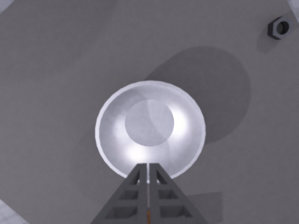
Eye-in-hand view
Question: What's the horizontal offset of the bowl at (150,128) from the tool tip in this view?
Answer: I'd say 0.3 cm right.

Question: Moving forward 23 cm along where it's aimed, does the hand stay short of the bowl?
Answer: nope

